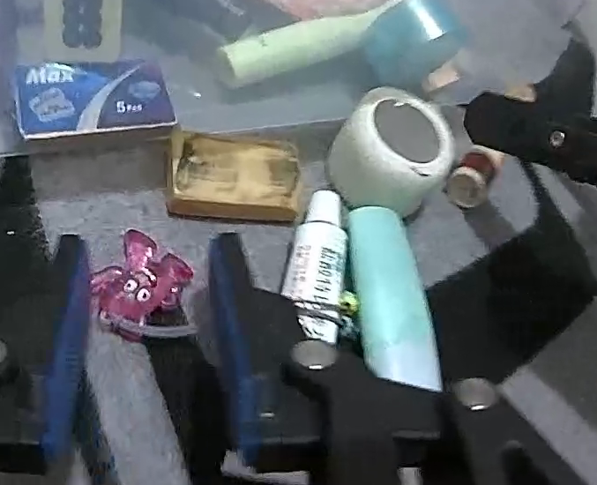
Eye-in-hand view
Need to know the nearer one: the pink clip at pixel (x=141, y=279) or point (x=382, y=54).
pink clip at pixel (x=141, y=279)
I'm checking: point (x=276, y=381) further than 5.9 centimeters from the camera?
Yes.
Let me know the depth of point (x=94, y=101). Report lengths in centimetres. No need to be exact. Digits only.
13
What's the distance to point (x=496, y=277) from the camera position? Report lengths in centimetres. No need to be exact. Digits only.
19
depth check: point (x=512, y=135) beyond point (x=384, y=433)?
Yes.
Straight-line distance, point (x=276, y=381) to point (x=512, y=135)? Report lengths in centimetres. No need to be exact. Digits only.
13
